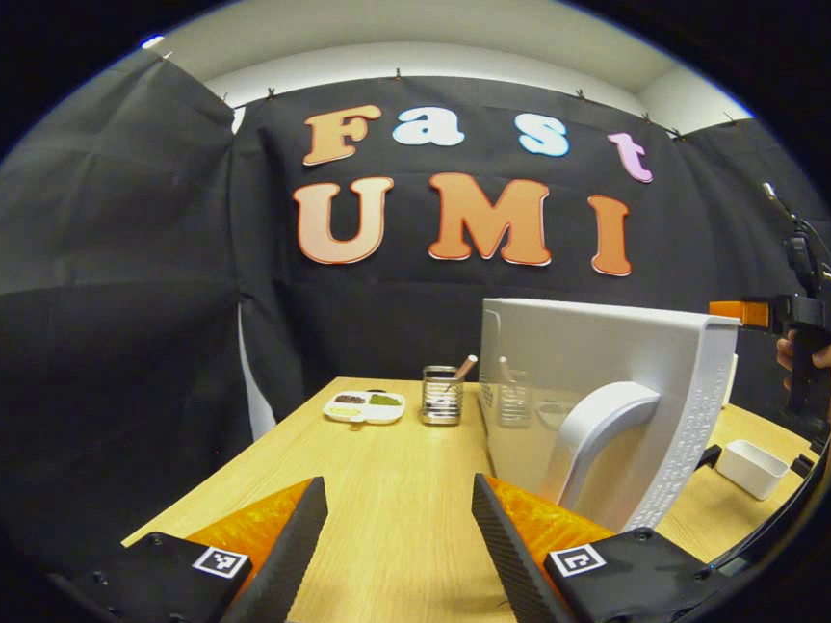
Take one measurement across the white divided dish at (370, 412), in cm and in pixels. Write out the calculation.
Actual size ≈ 17.2 cm
Edges: (325, 405), (404, 408)
Apparent size = √((404 − 325)² + (408 − 405)²) = 79 px
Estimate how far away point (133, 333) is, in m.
0.53
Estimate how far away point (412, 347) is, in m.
0.97
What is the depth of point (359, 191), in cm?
83.6
